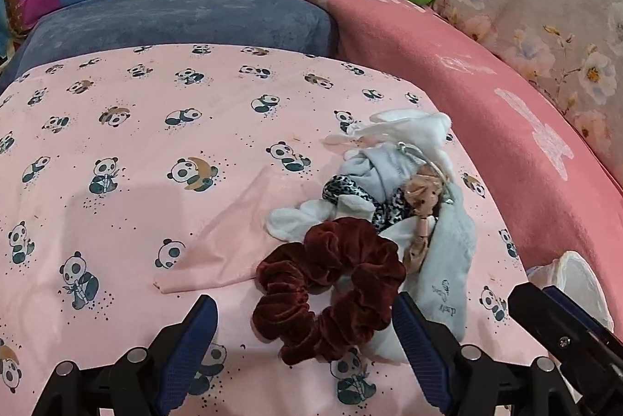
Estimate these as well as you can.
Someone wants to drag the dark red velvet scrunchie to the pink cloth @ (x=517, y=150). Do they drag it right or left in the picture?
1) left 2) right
2

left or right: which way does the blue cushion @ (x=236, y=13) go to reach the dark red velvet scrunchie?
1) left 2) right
2

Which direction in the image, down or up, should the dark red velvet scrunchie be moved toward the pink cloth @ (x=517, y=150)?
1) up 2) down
1

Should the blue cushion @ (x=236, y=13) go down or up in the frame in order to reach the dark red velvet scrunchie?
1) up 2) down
2

